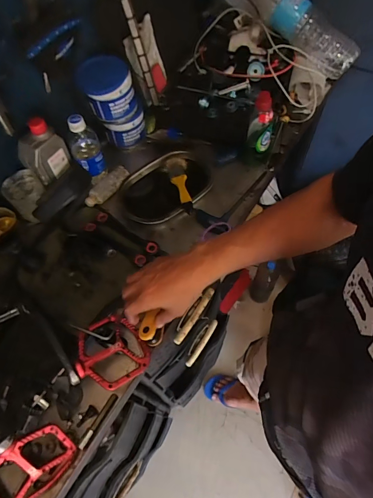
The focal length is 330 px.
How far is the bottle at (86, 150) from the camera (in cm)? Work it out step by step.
Endpoints: (74, 114), (95, 177)
Physical size ≈ 13.7 cm
Size in the image = √((95 − 74)² + (177 − 114)²) = 66 px
Distance from the camera = focal length × physical size / size in the image = 330 × 13.7 / 66 = 68.5 cm
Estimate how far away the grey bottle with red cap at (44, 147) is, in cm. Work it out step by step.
Endpoints: (27, 123), (68, 166)
Physical size ≈ 11.7 cm
Size in the image = √((68 − 27)² + (166 − 123)²) = 59 px
Distance from the camera = focal length × physical size / size in the image = 330 × 11.7 / 59 = 65.4 cm
